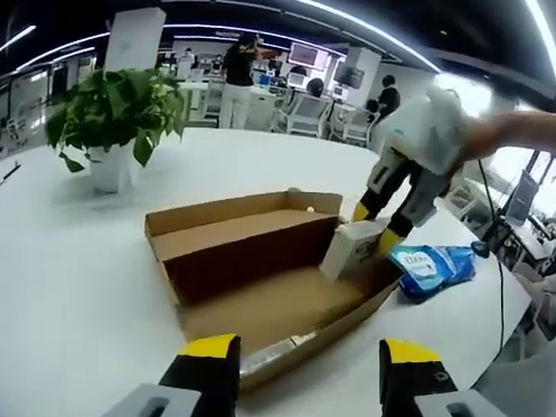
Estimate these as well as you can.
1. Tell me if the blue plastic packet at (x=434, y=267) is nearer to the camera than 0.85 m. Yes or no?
Yes.
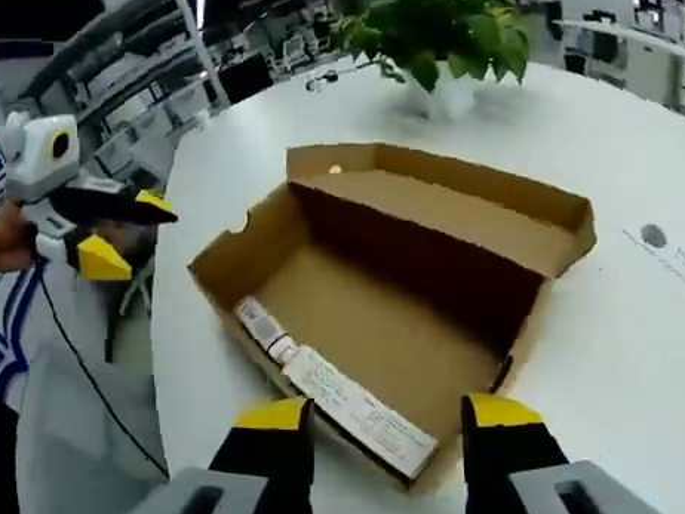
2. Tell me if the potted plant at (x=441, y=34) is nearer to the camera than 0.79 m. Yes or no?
Yes.
